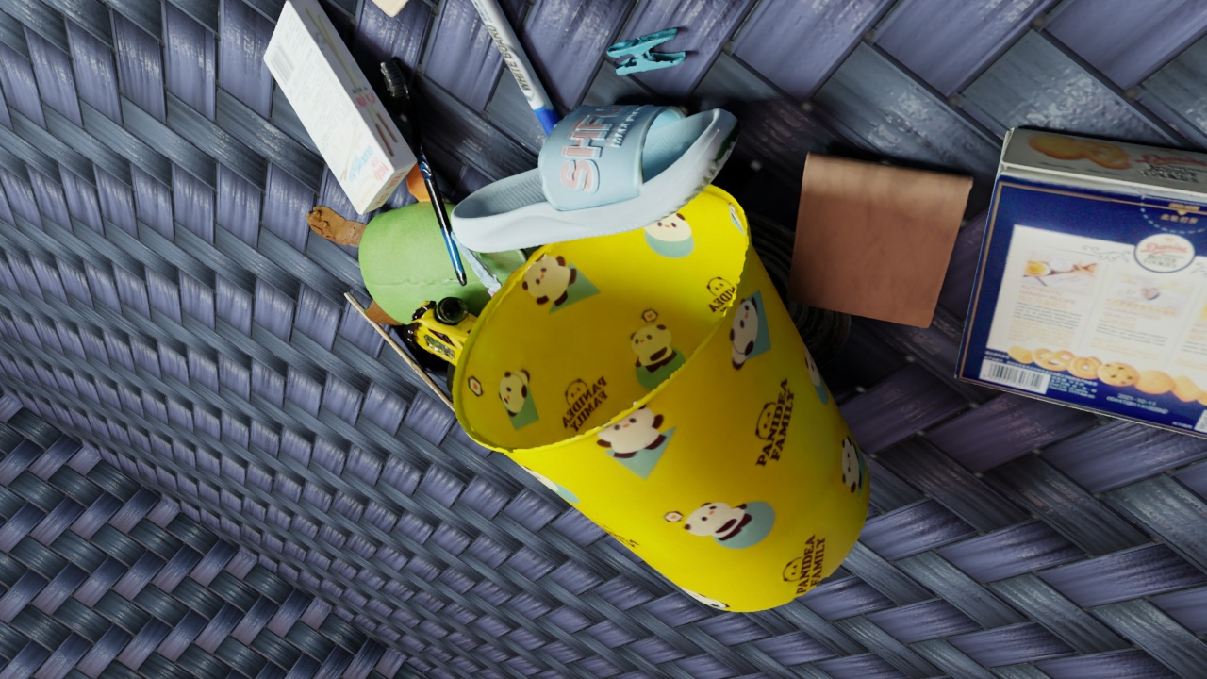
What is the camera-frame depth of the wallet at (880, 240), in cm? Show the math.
Edges: (795, 225), (954, 248)
Real size parallel to the image plane: about 10.5 cm
Size in the image = sqrt((954 - 795)^2 + (248 - 225)^2) = 161 px
Focal length: about 870 px
Distance = focal length * real size / size in the image = 870 * 10.5 / 161 = 56.7 cm
